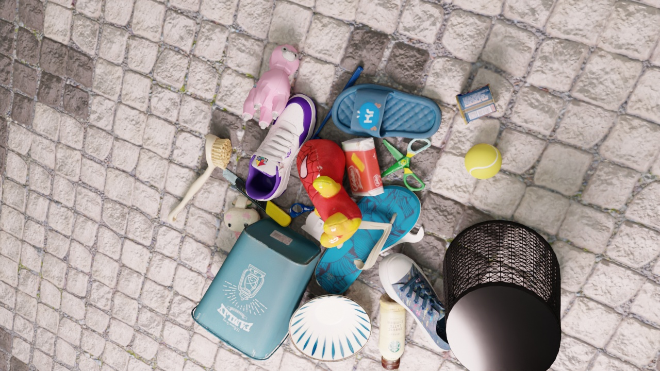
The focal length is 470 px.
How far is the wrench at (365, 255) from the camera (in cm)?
100.9
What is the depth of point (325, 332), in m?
0.991
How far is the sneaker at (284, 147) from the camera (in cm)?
96.7
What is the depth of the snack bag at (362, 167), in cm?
93.8
